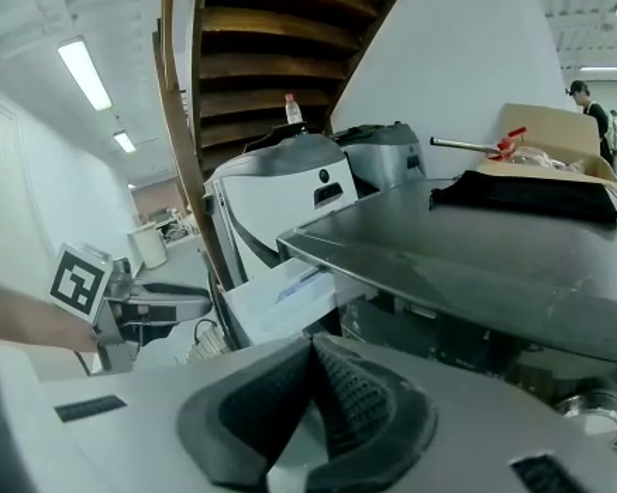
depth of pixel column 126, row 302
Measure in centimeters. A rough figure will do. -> Roughly 20 cm
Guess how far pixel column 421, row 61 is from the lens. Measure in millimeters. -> Roughly 995 mm
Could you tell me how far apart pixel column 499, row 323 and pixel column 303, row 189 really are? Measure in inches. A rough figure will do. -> Roughly 26 in
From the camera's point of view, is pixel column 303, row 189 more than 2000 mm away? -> No
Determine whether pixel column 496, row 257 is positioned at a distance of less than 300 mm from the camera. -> Yes
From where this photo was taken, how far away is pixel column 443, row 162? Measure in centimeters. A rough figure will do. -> Roughly 126 cm
